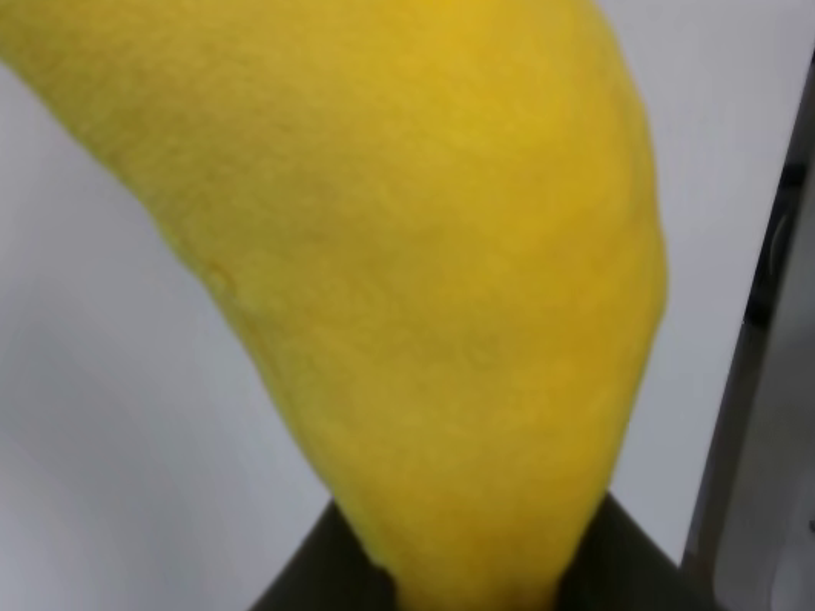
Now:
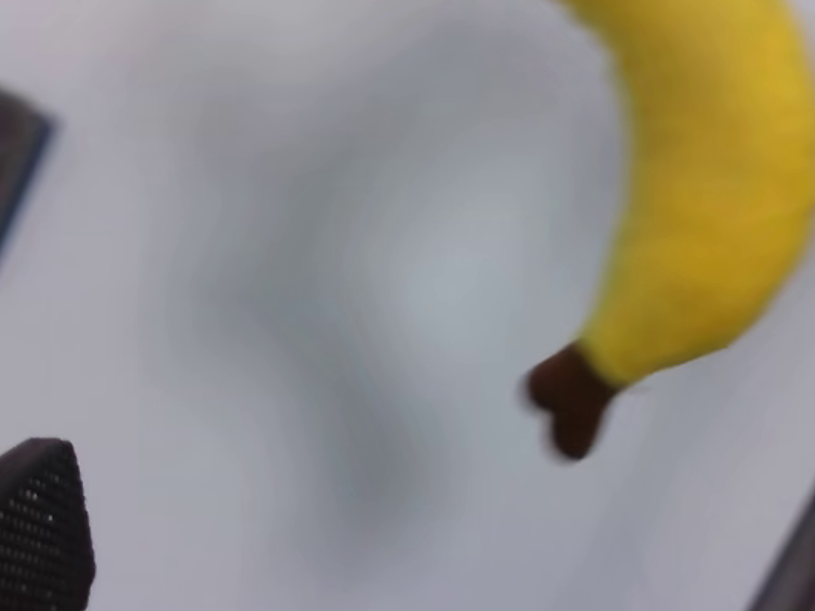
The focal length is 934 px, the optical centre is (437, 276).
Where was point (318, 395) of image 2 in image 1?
[97, 445]
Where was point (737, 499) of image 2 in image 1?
[675, 412]
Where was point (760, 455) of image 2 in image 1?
[690, 348]
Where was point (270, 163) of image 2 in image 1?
out of view
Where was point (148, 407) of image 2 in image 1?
out of view
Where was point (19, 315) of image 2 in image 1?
out of view
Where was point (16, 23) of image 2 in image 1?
out of view
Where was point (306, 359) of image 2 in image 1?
[63, 404]
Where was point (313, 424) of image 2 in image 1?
[104, 485]
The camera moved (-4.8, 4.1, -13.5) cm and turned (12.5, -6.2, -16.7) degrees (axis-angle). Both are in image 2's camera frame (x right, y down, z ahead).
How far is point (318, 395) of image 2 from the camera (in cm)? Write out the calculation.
In image 1: (97, 445)
Lens distortion: small
With the camera's turn undone = (97, 445) rotated by (-12.5, 6.2, 16.7) degrees = (128, 559)
Disparity in x = 128 - 318 = -190 px
Pixels from centre = 128 - 437 = -309 px
Depth = (focal length · move right - pixels from centre · move ahead) / disparity = (934 · (-4.8) - (-309) · (-13.5)) / (-190) = (-4483.2 - 4171.5) / (-190) = -8654.7 / (-190) = 45.6 cm
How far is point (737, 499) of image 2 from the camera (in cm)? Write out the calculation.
In image 1: (675, 412)
Lens distortion: small
With the camera's turn undone = (675, 412) rotated by (-12.5, 6.2, 16.7) degrees = (719, 723)
Disparity in y = 723 - 499 = 224 px
Pixels from centre = 723 - 276 = 447 px
Depth = (focal length · move down - pixels from centre · move ahead) / disparity = (934 · 4.1 - 447 · (-13.5)) / 224 = (3829.4 - (-6034.5)) / 224 = 9863.9 / 224 = 44.0 cm
